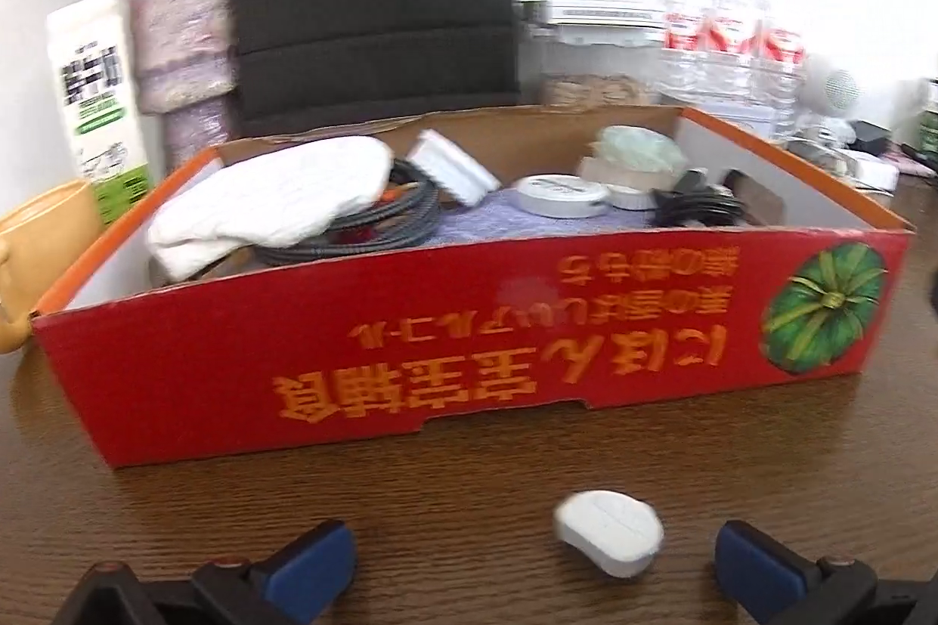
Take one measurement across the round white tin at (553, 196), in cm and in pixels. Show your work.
Real size ≈ 4.3 cm
Opposite edges: (508, 196), (608, 196)
Size in the image = 608 - 508 = 100 px
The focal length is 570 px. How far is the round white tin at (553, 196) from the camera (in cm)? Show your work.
Distance = focal length · real size / size in the image = 570 · 4.3 / 100 = 24.5 cm
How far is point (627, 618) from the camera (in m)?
0.141
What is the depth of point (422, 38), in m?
0.409
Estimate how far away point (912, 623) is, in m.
0.068
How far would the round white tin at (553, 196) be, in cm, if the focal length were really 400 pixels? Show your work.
Distance = focal length · real size / size in the image = 400 · 4.3 / 100 = 17.2 cm
